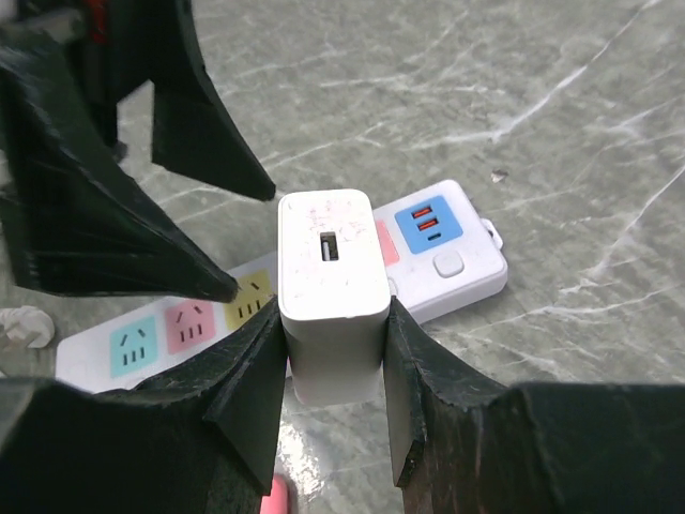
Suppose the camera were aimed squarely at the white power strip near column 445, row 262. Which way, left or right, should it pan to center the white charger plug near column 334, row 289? Left.
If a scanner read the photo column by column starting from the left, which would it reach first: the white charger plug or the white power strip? The white charger plug.
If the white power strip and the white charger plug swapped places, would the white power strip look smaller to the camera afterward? No.
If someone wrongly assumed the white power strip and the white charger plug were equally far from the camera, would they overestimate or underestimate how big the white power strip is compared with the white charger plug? Underestimate.
